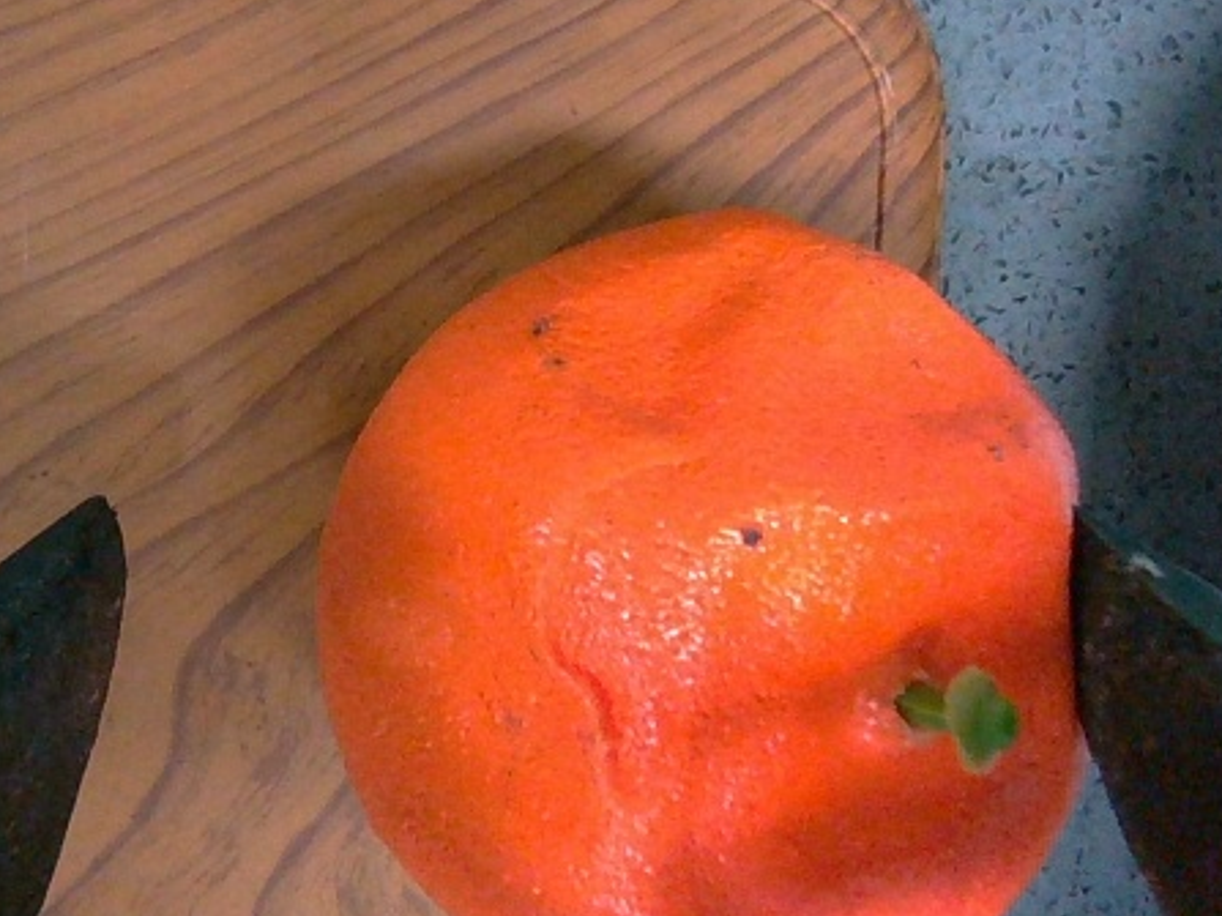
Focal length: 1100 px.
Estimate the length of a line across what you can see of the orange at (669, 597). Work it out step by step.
Actual size ≈ 6.6 cm
Endpoints: (318, 597), (1070, 597)
Apparent size = 1070 − 318 = 752 px
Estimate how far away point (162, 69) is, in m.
0.127
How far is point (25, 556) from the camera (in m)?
0.088
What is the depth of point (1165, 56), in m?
0.166
